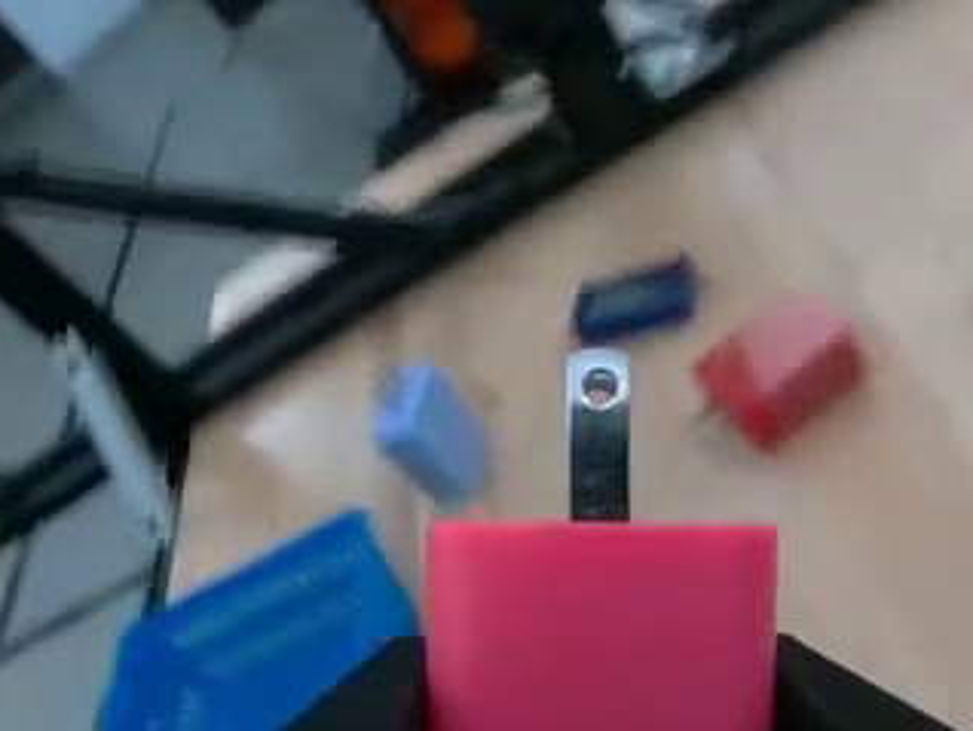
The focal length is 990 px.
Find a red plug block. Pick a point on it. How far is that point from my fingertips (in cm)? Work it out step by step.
Where the fingertips would meet: pixel (584, 673), depth ≈ 10.9 cm
Red plug block: pixel (778, 368), depth ≈ 39.9 cm
Ahead = object depth − fingertip depth = 39.9 − 10.9 = 29.0 cm
Right of the fingertips ≈ 10.7 cm
Down from the fingertips ≈ -7.4 cm
Straight-line distance = √(ahead² + right² + down²) = √(29.0² + 10.7² + (-7.4)²) = 31.8 cm
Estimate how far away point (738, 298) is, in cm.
48.0
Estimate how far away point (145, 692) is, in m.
0.479
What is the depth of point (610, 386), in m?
0.099
